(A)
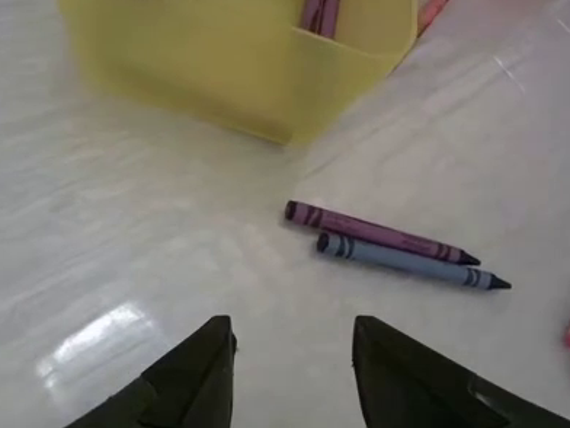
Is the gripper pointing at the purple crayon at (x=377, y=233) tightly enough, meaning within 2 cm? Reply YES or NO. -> NO.
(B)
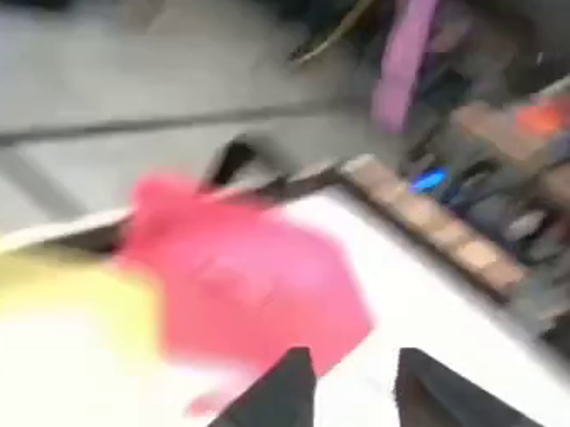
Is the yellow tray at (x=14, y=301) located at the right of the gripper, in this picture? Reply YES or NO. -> NO.
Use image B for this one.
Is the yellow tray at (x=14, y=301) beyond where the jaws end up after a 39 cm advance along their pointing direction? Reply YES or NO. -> NO.
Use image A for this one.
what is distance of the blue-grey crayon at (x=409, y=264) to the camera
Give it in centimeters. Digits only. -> 20.0
